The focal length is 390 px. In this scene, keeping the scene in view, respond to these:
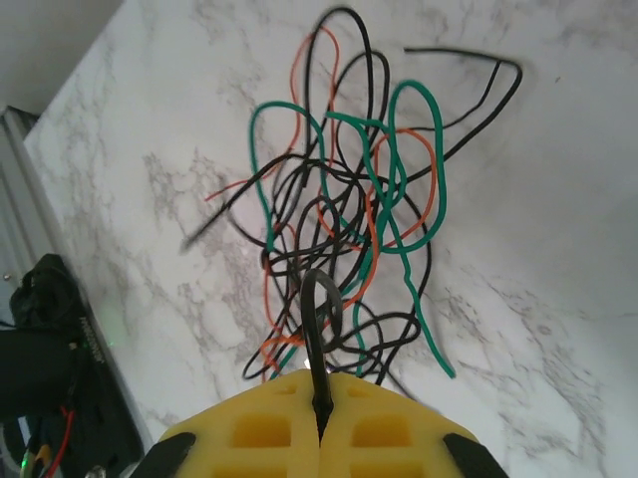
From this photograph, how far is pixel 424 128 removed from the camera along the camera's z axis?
21.9 centimetres

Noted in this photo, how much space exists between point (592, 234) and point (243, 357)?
19.9 centimetres

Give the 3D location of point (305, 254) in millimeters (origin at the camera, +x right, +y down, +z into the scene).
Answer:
(-8, 7, 234)

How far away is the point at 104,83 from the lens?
0.364m

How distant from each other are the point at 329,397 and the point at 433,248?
5.73 inches

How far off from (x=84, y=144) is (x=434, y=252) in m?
0.333

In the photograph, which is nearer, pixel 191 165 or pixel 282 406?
pixel 282 406

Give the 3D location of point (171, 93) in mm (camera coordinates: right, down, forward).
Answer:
(-120, -122, 319)

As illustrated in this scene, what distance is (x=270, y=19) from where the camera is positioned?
285mm

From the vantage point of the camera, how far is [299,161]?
25.2cm

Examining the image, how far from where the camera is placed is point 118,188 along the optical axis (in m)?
0.329

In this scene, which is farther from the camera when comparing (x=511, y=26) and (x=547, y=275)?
(x=511, y=26)

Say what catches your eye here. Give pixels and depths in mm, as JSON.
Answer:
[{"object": "desk", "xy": [518, 299], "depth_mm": 184}]

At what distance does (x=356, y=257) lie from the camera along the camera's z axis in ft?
0.733

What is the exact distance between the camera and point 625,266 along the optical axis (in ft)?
0.552

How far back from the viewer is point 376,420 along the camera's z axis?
71 millimetres

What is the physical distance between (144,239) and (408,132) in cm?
21.2

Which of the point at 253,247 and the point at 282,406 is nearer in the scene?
the point at 282,406
